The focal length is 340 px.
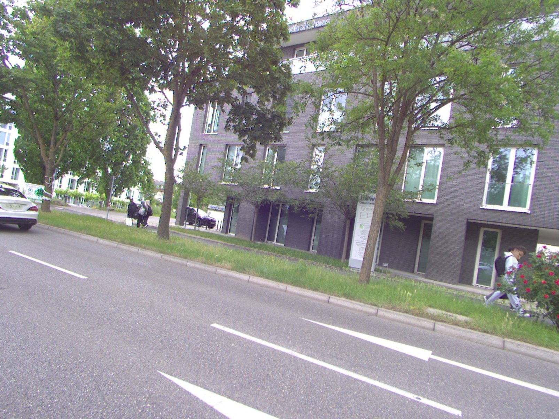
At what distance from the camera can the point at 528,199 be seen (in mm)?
14588

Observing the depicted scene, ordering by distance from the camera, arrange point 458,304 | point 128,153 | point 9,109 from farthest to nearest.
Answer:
point 128,153 > point 9,109 > point 458,304

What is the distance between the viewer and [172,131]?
1194cm

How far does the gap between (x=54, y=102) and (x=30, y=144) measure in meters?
15.3

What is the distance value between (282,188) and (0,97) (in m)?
15.9

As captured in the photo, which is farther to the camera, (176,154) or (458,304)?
(176,154)

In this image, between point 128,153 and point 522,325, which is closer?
point 522,325

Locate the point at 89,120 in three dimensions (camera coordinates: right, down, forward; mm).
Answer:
(-9882, -4435, 17726)

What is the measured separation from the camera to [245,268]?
8.63 m

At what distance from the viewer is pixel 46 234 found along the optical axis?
37.1 ft

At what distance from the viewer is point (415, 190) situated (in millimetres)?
17310

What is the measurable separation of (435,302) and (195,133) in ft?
73.5

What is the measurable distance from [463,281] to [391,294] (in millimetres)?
11036

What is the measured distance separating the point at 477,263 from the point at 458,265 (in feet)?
5.74

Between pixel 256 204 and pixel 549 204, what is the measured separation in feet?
41.8

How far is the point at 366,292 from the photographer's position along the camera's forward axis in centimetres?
767

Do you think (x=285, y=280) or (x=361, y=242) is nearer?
(x=285, y=280)

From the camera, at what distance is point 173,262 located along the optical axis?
9250 millimetres

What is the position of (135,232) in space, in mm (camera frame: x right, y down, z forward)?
(-5949, 925, 14029)

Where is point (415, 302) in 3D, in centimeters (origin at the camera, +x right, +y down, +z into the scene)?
(289, 191, 741)

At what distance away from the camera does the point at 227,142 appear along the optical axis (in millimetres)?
24316

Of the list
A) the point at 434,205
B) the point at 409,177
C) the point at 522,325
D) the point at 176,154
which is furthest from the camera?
the point at 409,177

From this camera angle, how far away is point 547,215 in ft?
45.9
